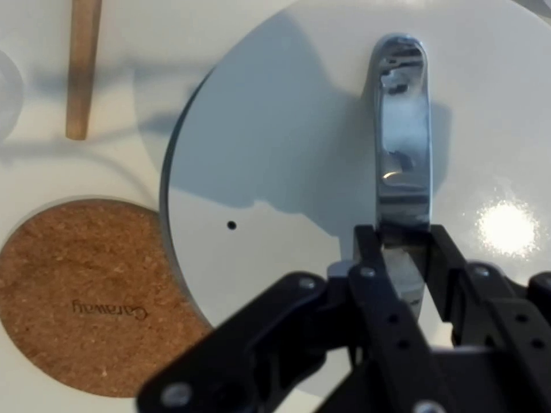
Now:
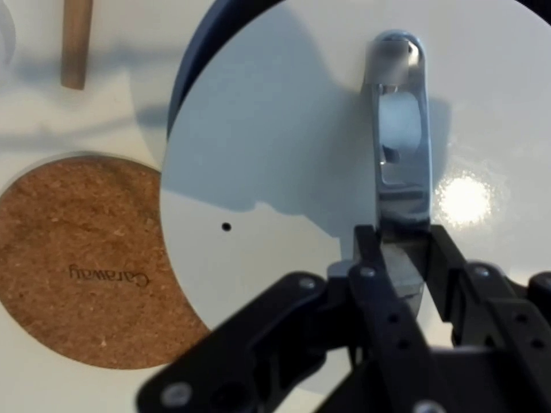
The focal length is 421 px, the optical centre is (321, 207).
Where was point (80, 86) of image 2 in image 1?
[83, 137]
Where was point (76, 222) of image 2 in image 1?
[79, 261]
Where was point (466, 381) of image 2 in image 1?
on the gripper
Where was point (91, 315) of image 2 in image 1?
[92, 347]
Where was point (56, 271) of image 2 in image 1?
[60, 306]
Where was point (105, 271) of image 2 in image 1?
[106, 306]
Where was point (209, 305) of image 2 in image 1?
hidden
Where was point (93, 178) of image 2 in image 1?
[95, 220]
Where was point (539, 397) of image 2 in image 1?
on the gripper
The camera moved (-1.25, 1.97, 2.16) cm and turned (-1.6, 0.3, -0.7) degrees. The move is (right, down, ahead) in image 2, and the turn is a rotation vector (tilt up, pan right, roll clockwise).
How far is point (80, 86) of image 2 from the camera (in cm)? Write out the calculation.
Same point in image 1: (83, 137)
Lens distortion: small
Corrected for the turn = (83, 137) rotated by (1.6, -0.3, 0.7) degrees = (80, 122)
Disparity in y = 122 − 86 = 36 px
Pixels from centre = 122 − 207 = -85 px
Depth = (focal length × move down − pixels from centre × move ahead) / disparity = (421 × 1.97 − (-85) × 2.16) / 36 = (829.37 − (-183.6)) / 36 = 1012.97 / 36 = 28.1 cm
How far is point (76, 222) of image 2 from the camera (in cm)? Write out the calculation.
Same point in image 1: (79, 261)
Lens distortion: small
Corrected for the turn = (79, 261) rotated by (1.6, -0.3, 0.7) degrees = (76, 246)
Disparity in y = 246 − 222 = 24 px
Pixels from centre = 246 − 207 = 39 px
Depth = (focal length × move down − pixels from centre × move ahead) / disparity = (421 × 1.97 − 39 × 2.16) / 24 = (829.37 − 84.24) / 24 = 745.13 / 24 = 31.0 cm
